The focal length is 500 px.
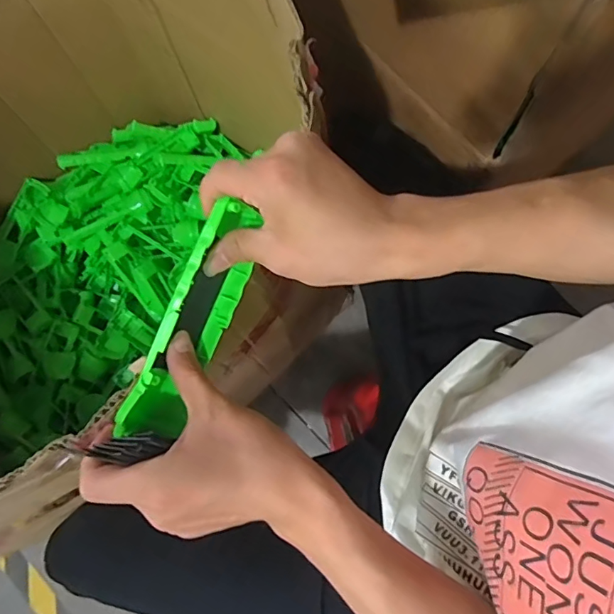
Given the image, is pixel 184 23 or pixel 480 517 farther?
pixel 184 23

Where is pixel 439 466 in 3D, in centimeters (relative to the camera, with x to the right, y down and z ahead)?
(10.7, 13.0, 39.0)

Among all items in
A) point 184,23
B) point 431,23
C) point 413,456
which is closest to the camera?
point 413,456

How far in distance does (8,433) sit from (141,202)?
17.58 inches

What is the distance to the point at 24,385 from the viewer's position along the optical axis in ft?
2.920

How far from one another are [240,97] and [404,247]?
0.647 m

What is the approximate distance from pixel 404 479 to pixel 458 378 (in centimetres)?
11.2

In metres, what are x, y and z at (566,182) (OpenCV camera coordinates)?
(0.163, -0.078, 0.310)

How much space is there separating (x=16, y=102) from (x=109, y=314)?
364mm

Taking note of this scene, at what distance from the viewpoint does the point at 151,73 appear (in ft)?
2.920

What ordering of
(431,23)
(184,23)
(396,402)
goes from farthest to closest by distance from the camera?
(184,23)
(431,23)
(396,402)

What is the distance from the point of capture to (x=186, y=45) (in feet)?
2.524

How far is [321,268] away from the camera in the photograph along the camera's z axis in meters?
0.292

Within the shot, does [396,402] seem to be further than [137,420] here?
Yes

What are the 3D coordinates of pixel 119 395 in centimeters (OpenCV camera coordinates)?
(-12.3, 5.9, 33.1)

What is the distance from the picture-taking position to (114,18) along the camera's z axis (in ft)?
2.503

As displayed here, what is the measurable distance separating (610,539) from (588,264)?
0.563 feet

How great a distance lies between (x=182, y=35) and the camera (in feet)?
2.451

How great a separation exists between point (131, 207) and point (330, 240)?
0.729 meters

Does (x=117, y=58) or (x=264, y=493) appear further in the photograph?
(x=117, y=58)

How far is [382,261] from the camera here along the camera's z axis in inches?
11.37

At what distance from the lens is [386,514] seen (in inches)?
16.70

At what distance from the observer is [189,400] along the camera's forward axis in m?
0.301
